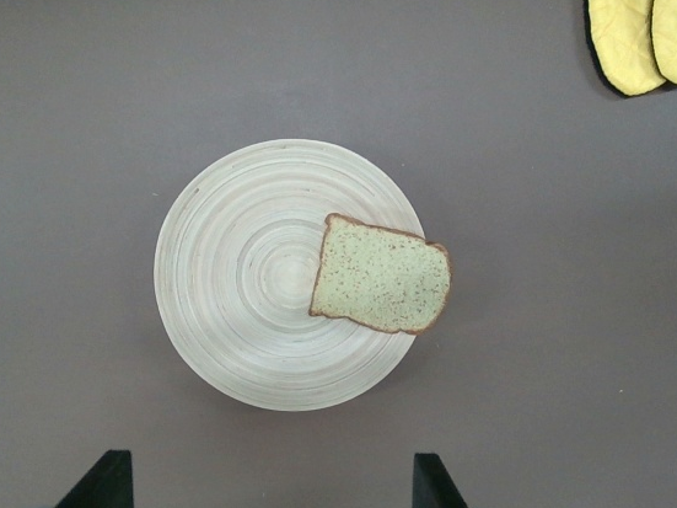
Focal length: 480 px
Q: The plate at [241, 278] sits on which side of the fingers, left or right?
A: Confirmed: left.
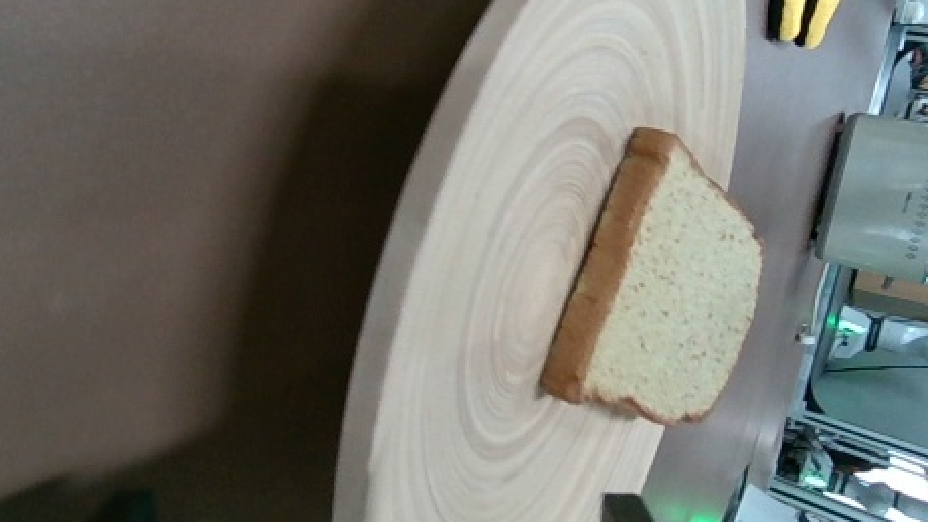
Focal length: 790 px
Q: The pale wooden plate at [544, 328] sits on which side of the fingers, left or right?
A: Confirmed: right.
